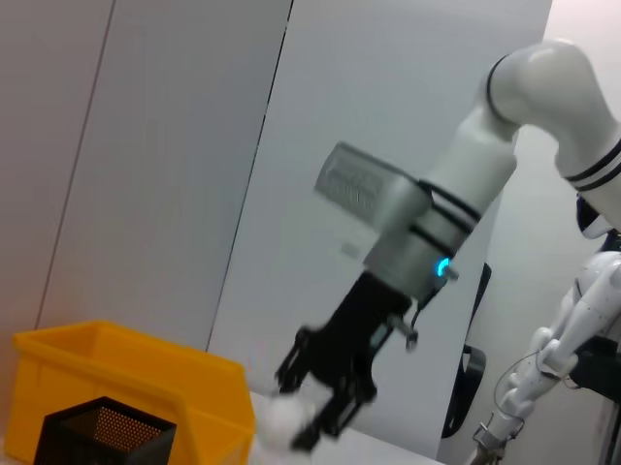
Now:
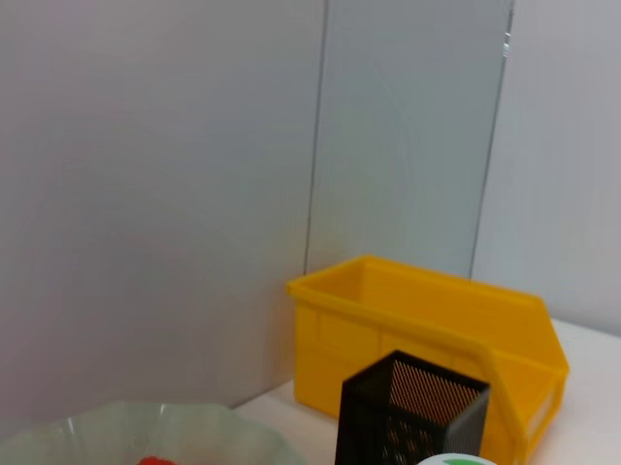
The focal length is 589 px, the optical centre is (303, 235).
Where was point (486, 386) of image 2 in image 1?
[173, 426]
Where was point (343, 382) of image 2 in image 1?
[45, 416]
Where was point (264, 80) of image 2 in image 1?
[24, 147]
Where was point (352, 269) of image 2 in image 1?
[85, 331]
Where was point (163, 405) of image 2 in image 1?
out of view
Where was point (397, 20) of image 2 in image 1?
[160, 123]
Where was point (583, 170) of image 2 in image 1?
[302, 272]
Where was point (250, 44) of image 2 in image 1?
[16, 114]
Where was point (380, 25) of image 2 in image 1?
[145, 124]
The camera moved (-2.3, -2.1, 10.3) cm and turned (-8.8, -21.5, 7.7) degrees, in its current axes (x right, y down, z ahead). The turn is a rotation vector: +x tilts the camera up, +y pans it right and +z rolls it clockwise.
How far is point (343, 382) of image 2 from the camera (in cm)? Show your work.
In image 1: (45, 416)
Lens distortion: small
Without the rotation = (45, 416) rotated by (8.8, 21.5, -7.7) degrees = (302, 325)
Disparity in y = 325 - 382 = -57 px
Pixels from centre = 325 - 235 = 90 px
Depth = (focal length * move down - pixels from centre * move ahead) / disparity = (589 * (-2.1) - 90 * 10.3) / (-57) = (-1236.9 - 927) / (-57) = -2163.9 / (-57) = 38.0 cm
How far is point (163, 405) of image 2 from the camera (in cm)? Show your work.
In image 1: out of view, so can't triangulate
Depth by eye: about 44.6 cm
